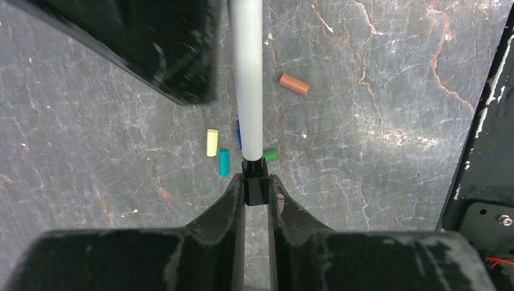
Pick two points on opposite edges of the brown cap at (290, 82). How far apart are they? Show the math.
Actual span ≈ 3.1 cm
Opposite edges: (280, 77), (307, 90)
Span in the image = sqrt((307 - 280)^2 + (90 - 77)^2) = 30 px
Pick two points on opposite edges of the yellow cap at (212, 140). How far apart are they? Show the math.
Actual span ≈ 3.2 cm
Opposite edges: (212, 156), (213, 129)
Span in the image = sqrt((213 - 212)^2 + (156 - 129)^2) = 27 px
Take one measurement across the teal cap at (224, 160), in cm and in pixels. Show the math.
Actual span ≈ 3.4 cm
Opposite edges: (224, 148), (224, 176)
Span in the image = 176 - 148 = 28 px
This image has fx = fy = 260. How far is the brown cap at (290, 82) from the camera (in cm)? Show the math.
Distance = focal length * actual span / span in the image = 260 * 3.1 / 30 = 26.9 cm
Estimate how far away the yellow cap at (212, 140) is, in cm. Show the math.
Distance = focal length * actual span / span in the image = 260 * 3.2 / 27 = 30.8 cm
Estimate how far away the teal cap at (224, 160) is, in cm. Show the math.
Distance = focal length * actual span / span in the image = 260 * 3.4 / 28 = 31.6 cm
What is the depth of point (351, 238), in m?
0.034
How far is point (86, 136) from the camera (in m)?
0.345
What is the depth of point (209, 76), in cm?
8.0
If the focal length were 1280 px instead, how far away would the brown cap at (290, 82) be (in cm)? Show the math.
Distance = focal length * actual span / span in the image = 1280 * 3.1 / 30 = 132.3 cm
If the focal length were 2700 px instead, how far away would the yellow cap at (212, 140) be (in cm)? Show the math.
Distance = focal length * actual span / span in the image = 2700 * 3.2 / 27 = 320.0 cm
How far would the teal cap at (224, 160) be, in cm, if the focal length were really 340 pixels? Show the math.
Distance = focal length * actual span / span in the image = 340 * 3.4 / 28 = 41.3 cm
